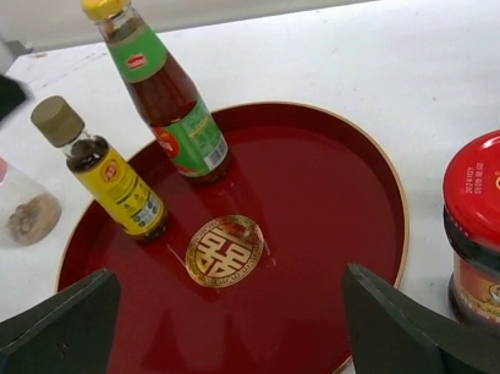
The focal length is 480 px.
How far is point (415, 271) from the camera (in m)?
0.341
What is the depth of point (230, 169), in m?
0.459
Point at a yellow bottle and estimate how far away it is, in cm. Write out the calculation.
Pixel: (109, 177)
Endpoints: (39, 103), (160, 234)
Apparent size = sqrt((160 - 39)^2 + (234 - 103)^2) = 178 px
True size: about 15.0 cm
Distance = focal length * true size / apparent size = 480 * 15.0 / 178 = 40.4 cm
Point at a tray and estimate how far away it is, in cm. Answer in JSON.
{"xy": [231, 330], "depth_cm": 36.1}
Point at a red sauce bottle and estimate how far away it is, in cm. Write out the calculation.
Pixel: (163, 92)
Endpoints: (131, 96), (181, 68)
Apparent size = sqrt((181 - 131)^2 + (96 - 68)^2) = 57 px
True size: about 4.5 cm
Distance = focal length * true size / apparent size = 480 * 4.5 / 57 = 37.9 cm
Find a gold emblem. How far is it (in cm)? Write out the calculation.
Pixel: (225, 248)
Endpoints: (194, 280), (253, 221)
Apparent size = sqrt((253 - 194)^2 + (280 - 221)^2) = 83 px
True size: about 7.0 cm
Distance = focal length * true size / apparent size = 480 * 7.0 / 83 = 40.5 cm
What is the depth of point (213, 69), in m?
0.570
